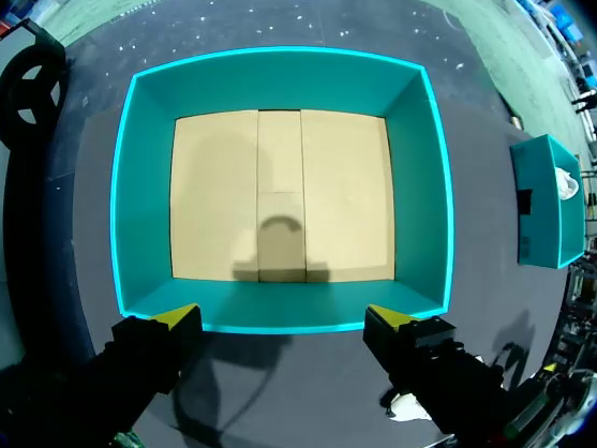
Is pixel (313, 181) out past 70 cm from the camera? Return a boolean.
false

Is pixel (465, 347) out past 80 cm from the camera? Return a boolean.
false

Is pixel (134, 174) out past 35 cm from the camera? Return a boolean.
false

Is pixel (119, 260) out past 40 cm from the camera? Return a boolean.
false

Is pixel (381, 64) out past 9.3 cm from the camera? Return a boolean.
true

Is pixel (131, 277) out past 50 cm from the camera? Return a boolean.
false

